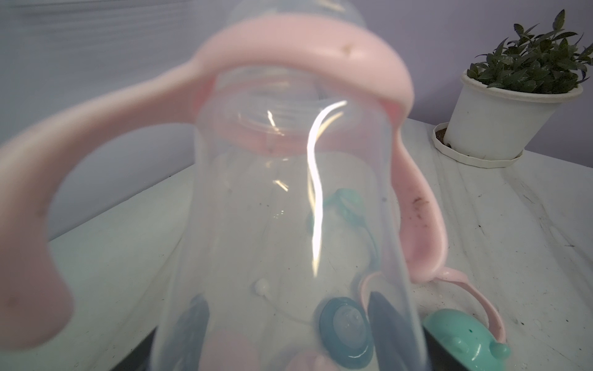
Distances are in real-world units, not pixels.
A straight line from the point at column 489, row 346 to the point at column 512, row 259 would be seven inches long.
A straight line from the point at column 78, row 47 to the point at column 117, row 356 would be sixteen inches long.
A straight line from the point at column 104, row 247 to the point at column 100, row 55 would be twelve inches long.
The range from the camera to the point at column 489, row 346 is seven inches.
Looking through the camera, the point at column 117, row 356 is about nine inches away.
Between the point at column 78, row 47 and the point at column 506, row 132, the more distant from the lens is the point at column 506, row 132.
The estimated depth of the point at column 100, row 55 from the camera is thirteen inches.
